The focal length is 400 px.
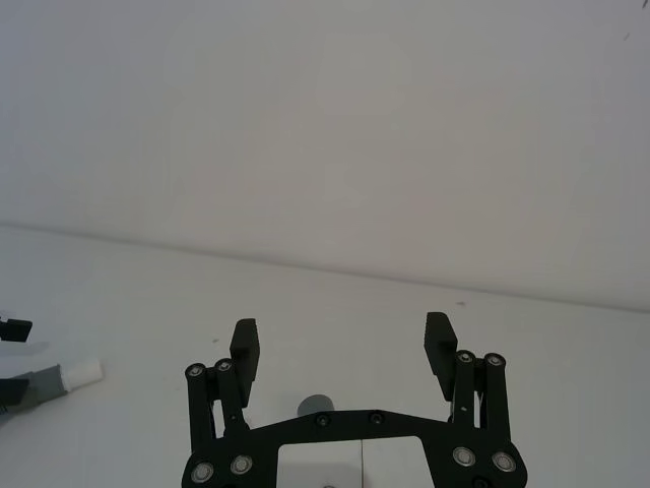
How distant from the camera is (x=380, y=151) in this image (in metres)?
0.468

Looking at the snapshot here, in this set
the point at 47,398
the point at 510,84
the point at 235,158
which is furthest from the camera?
the point at 235,158

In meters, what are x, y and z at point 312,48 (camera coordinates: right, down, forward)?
(-0.016, -0.213, 0.432)

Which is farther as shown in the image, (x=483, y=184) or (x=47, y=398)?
(x=483, y=184)

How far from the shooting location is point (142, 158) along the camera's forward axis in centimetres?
53.1

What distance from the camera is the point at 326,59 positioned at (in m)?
0.434

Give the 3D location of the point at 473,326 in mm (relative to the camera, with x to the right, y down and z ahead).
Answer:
(147, 83, 399)

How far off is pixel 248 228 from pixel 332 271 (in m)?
0.131

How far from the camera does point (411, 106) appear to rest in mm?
437

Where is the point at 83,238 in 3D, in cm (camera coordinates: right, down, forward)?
(-35.9, -0.8, 58.5)

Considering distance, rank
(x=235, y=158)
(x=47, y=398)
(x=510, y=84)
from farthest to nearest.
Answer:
(x=235, y=158), (x=510, y=84), (x=47, y=398)

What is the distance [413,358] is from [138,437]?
0.226m

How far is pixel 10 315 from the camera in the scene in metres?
0.418

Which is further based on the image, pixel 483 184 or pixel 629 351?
pixel 483 184

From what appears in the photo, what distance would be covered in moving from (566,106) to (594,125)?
0.036 meters

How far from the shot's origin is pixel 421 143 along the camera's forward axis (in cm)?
45.3

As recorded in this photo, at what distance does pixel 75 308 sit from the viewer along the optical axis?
43.0 centimetres

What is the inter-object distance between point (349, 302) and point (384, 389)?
0.431ft

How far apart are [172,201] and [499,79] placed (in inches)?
17.07

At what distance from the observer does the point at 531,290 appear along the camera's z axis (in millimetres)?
505

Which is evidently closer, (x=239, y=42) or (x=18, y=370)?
(x=18, y=370)

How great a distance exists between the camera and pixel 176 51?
46.5cm

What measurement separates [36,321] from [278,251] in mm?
288
